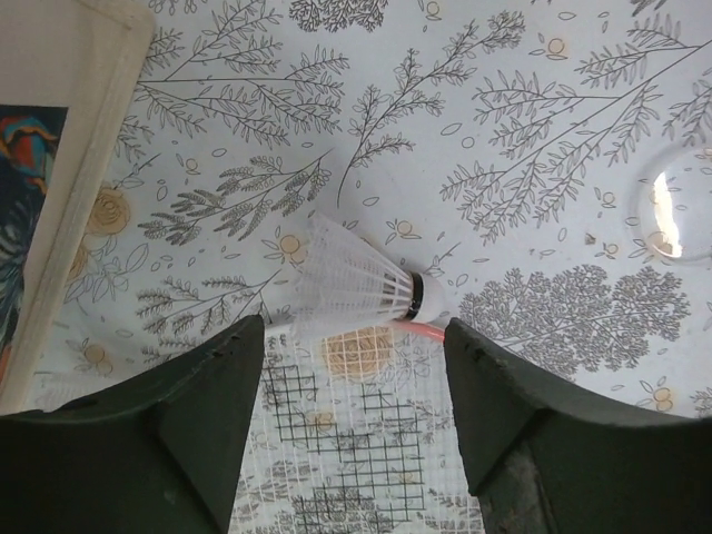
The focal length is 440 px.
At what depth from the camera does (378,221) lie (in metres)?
0.24

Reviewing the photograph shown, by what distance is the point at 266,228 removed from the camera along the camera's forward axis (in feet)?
0.79

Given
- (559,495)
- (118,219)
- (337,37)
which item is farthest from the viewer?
(118,219)

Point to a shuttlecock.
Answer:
(356,284)

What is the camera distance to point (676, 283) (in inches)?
9.54

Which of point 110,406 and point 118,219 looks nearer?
point 110,406

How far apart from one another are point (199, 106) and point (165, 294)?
107mm

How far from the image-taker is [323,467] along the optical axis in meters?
0.28

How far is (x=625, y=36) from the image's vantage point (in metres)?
0.21

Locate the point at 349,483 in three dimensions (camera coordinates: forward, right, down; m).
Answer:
(0.278, -0.005, 0.137)

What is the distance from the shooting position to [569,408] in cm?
7.3

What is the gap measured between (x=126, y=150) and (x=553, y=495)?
247 mm

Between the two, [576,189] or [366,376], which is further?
[366,376]

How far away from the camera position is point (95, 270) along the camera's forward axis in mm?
248

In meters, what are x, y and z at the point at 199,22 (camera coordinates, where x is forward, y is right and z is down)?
(0.216, -0.079, -0.125)

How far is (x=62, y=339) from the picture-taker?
259 mm

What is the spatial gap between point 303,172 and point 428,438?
0.581 feet
